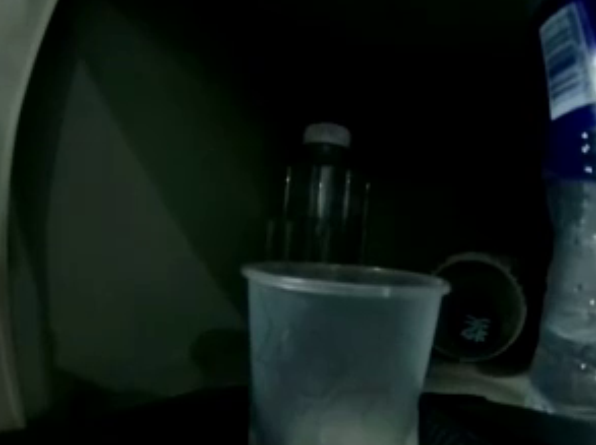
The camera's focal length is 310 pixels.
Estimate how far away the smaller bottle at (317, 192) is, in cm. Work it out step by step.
Physical size ≈ 6.8 cm
Opposite edges: (283, 190), (366, 195)
Size in pixels = √((366 - 283)² + (195 - 190)²) = 83 px
Depth = focal length × physical size / size in pixels = 310 × 6.8 / 83 = 25.4 cm
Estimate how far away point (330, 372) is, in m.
0.071
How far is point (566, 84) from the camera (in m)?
0.067
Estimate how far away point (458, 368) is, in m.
0.191
